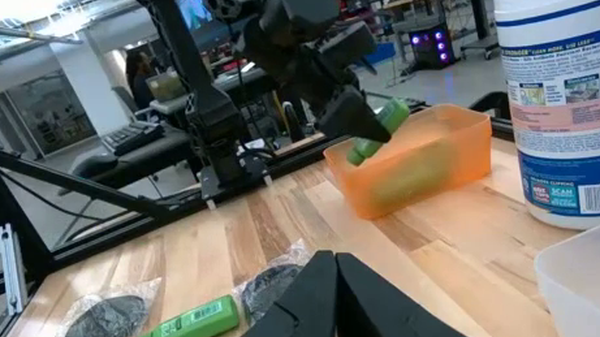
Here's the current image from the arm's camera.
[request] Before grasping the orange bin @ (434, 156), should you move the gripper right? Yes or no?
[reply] yes
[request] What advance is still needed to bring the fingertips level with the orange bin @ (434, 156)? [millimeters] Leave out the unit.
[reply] 368
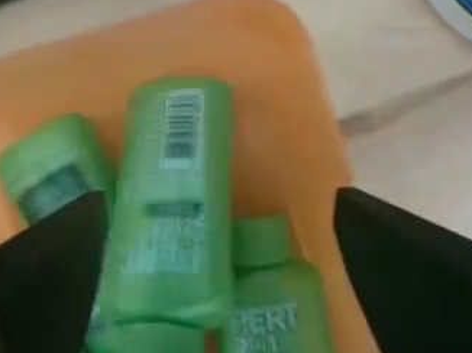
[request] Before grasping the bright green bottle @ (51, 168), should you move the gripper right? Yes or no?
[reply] no
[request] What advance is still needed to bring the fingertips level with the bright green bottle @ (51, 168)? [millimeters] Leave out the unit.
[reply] 43
